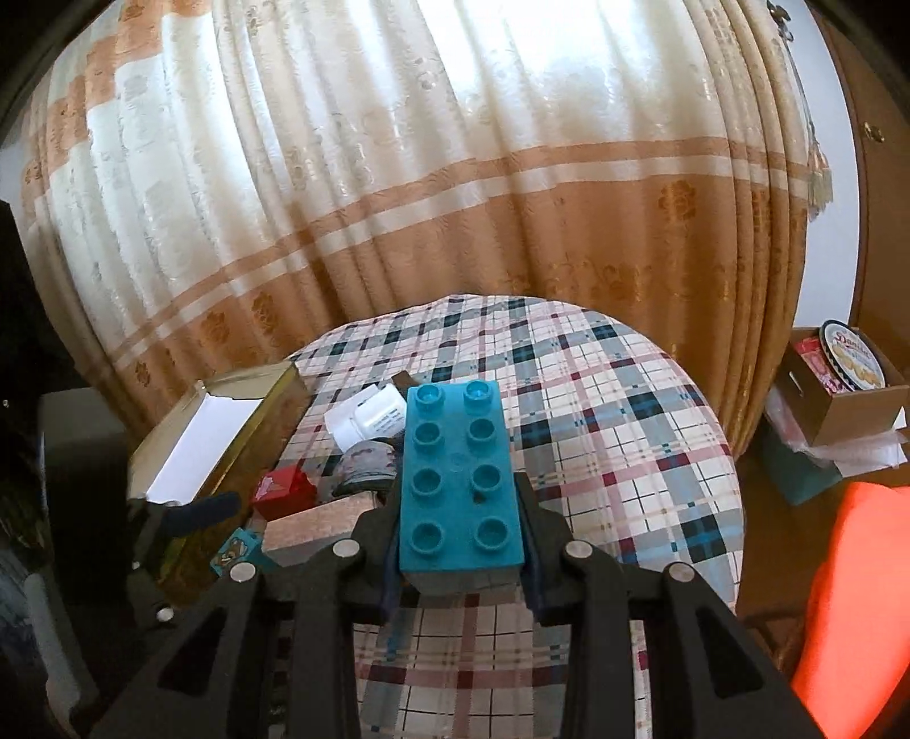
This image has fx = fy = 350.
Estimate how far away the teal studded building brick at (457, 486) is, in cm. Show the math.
True size: about 3.1 cm
Edge pixels: (400, 493), (515, 480)
Size in pixels = sqrt((515 - 400)^2 + (493 - 480)^2) = 116 px
Distance = focal length * true size / size in pixels = 350 * 3.1 / 116 = 9.4 cm
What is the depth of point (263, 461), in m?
0.283
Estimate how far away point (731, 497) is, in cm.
14.4
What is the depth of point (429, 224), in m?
0.469
